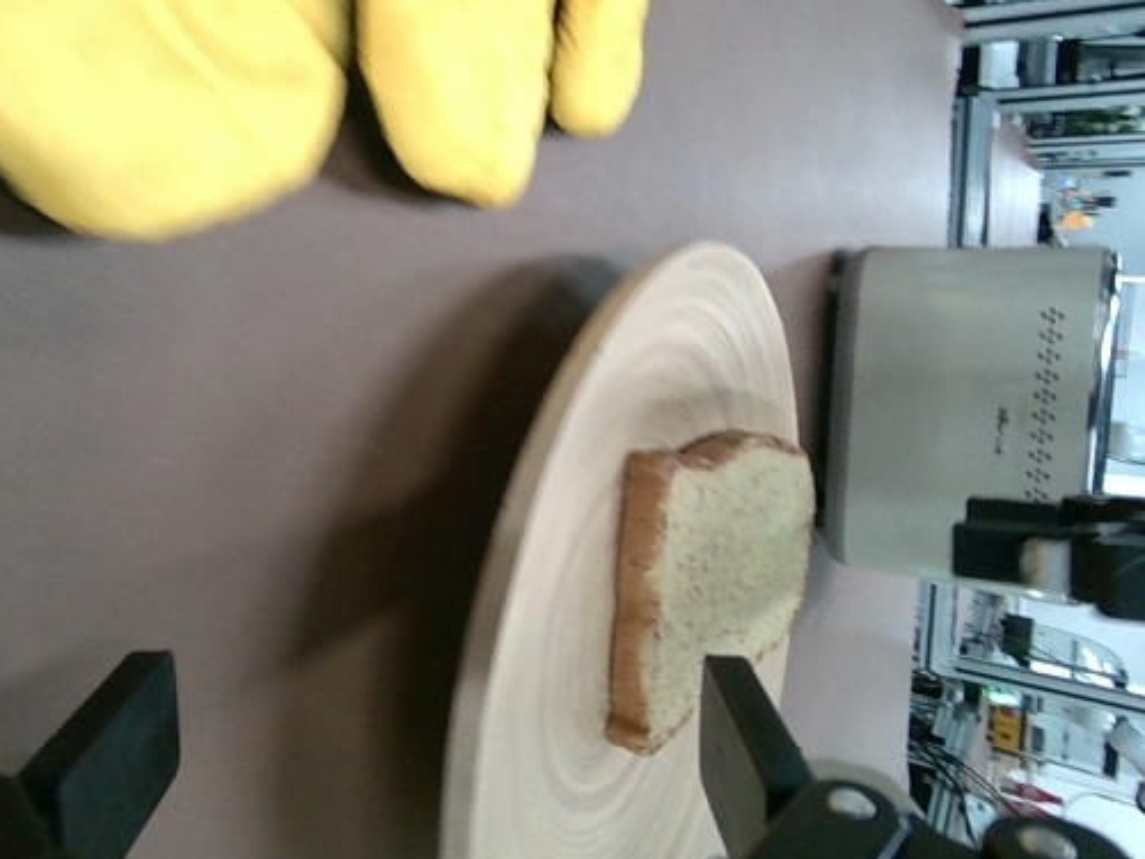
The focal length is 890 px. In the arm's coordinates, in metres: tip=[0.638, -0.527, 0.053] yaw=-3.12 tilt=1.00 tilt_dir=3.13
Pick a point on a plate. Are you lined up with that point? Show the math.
Plate: at (546, 617)
Where the gripper would land if lowered vertically: (232, 643)
Offset right in the picture ≈ 0.061 m
Offset up in the picture ≈ -0.006 m (measured parallel to the ground, though from here the point appears above the landing spot)
Picture right, in the arm's axes = (cos(yaw), sin(yaw)) = (cos(-3.12), sin(-3.12)) = (-1.000, -0.022)
Picture up, in the arm's axes = (-sin(yaw), cos(yaw)) = (0.022, -1.000)
Move = offset right · picture right + offset up · picture up = 0.061 · (-1.000, -0.022) + (-0.006) · (0.022, -1.000) = (-0.061, 0.005) m
New position = tip + move = (0.638, -0.527) + (-0.061, 0.005) = (0.577, -0.522) m
Length of the move = √((-0.061)² + 0.005²) = 0.061 m
Lined up (within 0.02 m)? 0.061 ≥ 0.02, so no
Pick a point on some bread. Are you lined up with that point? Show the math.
Bread: at (717, 582)
Where the gripper would land if lowered vertically: (232, 643)
Offset right in the picture ≈ 0.160 m
Offset up in the picture ≈ -0.027 m (measured parallel to the ground, though from here the point appears above the landing spot)
Picture right, in the arm's axes = (cos(yaw), sin(yaw)) = (cos(-3.12), sin(-3.12)) = (-1.000, -0.022)
Picture up, in the arm's axes = (-sin(yaw), cos(yaw)) = (0.022, -1.000)
Move = offset right · picture right + offset up · picture up = 0.160 · (-1.000, -0.022) + (-0.027) · (0.022, -1.000) = (-0.161, 0.023) m
New position = tip + move = (0.638, -0.527) + (-0.161, 0.023) = (0.477, -0.504) m
Length of the move = √((-0.161)² + 0.023²) = 0.163 m
Lined up (within 0.02 m)? 0.163 ≥ 0.02, so no
